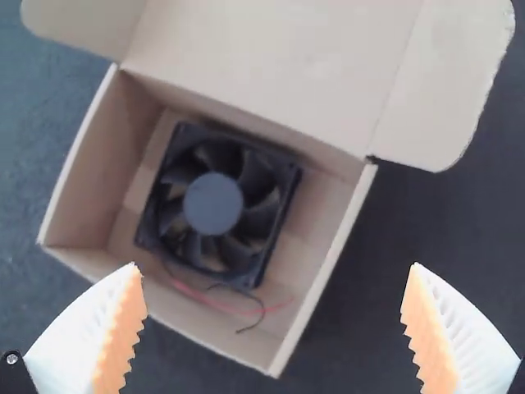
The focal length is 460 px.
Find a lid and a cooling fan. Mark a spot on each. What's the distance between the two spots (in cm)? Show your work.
Lid: pixel (271, 66), depth: about 24.0 cm
Cooling fan: pixel (215, 205), depth: about 30.2 cm
Gap across the image: about 8.5 cm
Depth gap = 30.2 - 24.0 = 6.2 cm
Straight-line distance = sqrt(gap across the image^2 + depth gap^2) = sqrt(8.5^2 + 6.2^2) = 10.5 cm
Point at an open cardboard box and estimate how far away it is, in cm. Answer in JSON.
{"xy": [82, 176], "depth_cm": 27.6}
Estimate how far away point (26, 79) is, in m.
0.38
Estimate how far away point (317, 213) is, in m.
0.32
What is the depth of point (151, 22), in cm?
25.5
